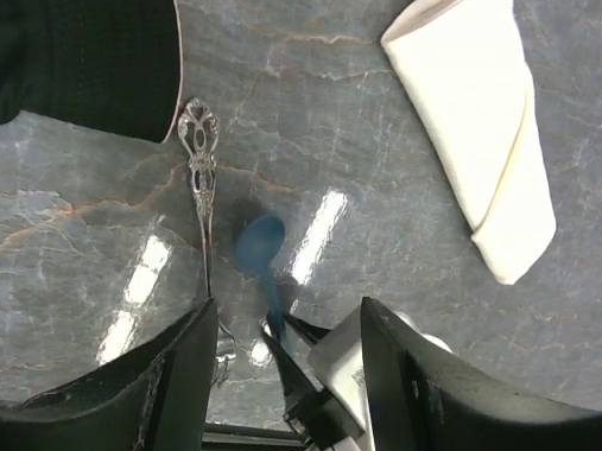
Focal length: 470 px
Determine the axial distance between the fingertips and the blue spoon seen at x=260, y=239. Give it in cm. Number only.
11.9
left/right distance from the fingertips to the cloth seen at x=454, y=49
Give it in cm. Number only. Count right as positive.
10.4
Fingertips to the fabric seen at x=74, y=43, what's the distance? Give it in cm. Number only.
15.8
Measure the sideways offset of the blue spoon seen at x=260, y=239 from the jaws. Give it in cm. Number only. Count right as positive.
-1.9
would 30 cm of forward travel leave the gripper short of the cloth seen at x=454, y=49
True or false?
False.
